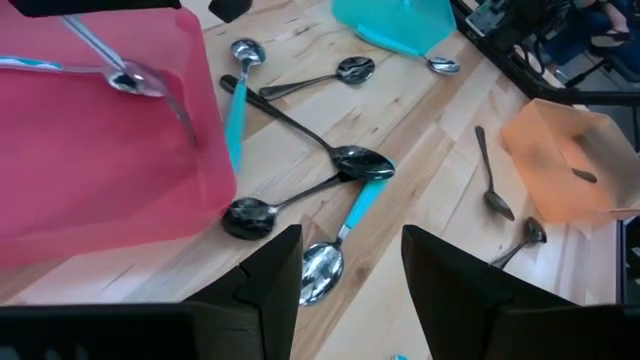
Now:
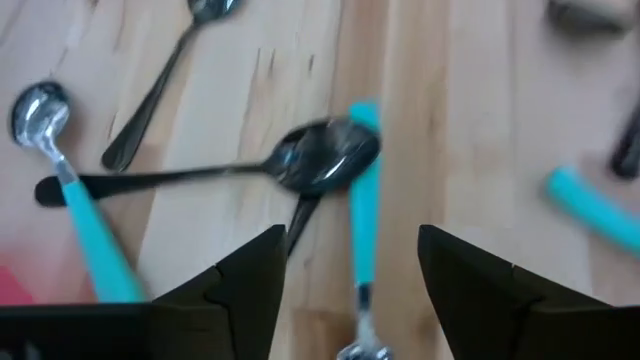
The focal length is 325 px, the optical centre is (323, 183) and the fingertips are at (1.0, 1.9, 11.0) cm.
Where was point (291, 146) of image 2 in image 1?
[355, 149]
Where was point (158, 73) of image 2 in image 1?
[307, 79]
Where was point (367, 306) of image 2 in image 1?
[342, 240]
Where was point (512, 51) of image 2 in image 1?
[462, 195]
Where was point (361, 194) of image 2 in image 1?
[369, 191]
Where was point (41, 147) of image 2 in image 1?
[240, 63]
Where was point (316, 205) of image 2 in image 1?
[342, 182]
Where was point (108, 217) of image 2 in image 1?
[246, 114]
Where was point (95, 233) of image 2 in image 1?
[237, 116]
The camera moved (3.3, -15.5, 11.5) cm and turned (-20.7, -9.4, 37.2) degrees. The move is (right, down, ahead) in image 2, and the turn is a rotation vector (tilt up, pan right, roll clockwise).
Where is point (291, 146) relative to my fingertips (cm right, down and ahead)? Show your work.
In image 1: (355, 149)
Lens distortion: small
Corrected for the turn = (355, 149) rotated by (20.7, 9.4, -37.2) degrees = (342, -8)
Shift in y = -8 - 146 = -154 px
Pixels from centre = -8 - 183 = -191 px
Depth = (focal length * move down - pixels from centre * move ahead) / shift = (325 * (-15.5) - (-191) * 11.5) / (-154) = (-5037.5 - (-2196.5)) / (-154) = -2841 / (-154) = 18.4 cm
Right of the camera = (x - centre x) * depth / focal length = (291 - 323) * 18.4 / 325 = -1.8 cm
Down from the camera = (y - centre y) * depth / focal length = (146 - 183) * 18.4 / 325 = -2.1 cm
From the fingertips = (right, down, depth) - fingertips = (-1.8, -2.1, 18.4) - (1.0, 1.9, 11.0) = (-2.8, -4.0, 7.4) cm
If I closed now, would that point be between the fingertips? no
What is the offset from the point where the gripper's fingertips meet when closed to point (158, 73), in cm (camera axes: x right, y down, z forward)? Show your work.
In image 1: (307, 79)
Lens distortion: small
Corrected for the turn = (307, 79) rotated by (20.7, 9.4, -37.2) degrees = (247, -41)
Shift in y = -41 - 73 = -114 px
Pixels from centre = -41 - 183 = -224 px
Depth = (focal length * move down - pixels from centre * move ahead) / shift = (325 * (-15.5) - (-224) * 11.5) / (-114) = (-5037.5 - (-2576)) / (-114) = -2461.5 / (-114) = 21.6 cm
Right of the camera ≈ -11.1 cm
Down from the camera ≈ -7.4 cm
From the fingertips = (right, down, depth) - fingertips = (-11.1, -7.4, 21.6) - (1.0, 1.9, 11.0) = (-12.1, -9.3, 10.6) cm
If I closed now, would that point be between the fingertips? no
